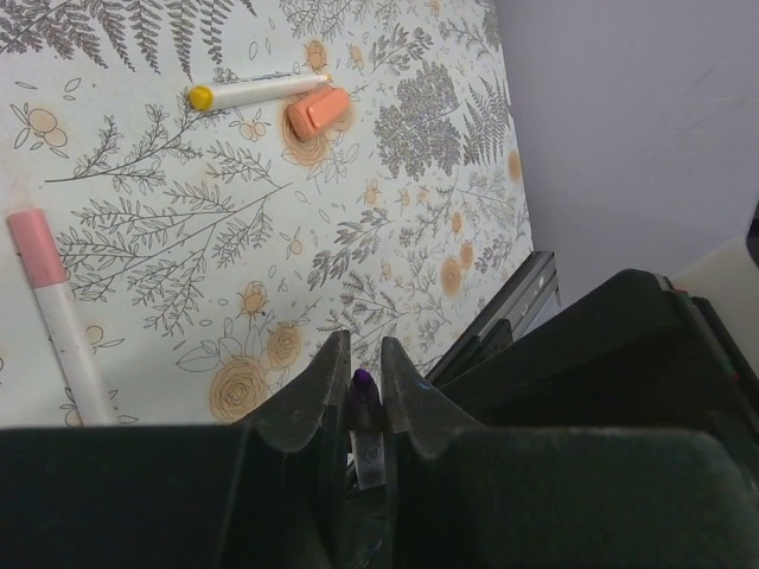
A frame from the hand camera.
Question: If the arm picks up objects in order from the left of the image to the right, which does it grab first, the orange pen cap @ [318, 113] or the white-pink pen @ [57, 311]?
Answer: the white-pink pen

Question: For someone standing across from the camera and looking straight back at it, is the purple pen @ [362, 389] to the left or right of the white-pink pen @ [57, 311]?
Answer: left

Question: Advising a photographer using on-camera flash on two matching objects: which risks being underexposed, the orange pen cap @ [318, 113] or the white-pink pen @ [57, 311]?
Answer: the orange pen cap

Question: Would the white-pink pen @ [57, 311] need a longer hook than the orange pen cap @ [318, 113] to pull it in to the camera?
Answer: no

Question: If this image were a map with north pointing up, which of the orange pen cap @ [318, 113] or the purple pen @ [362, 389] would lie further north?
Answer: the orange pen cap

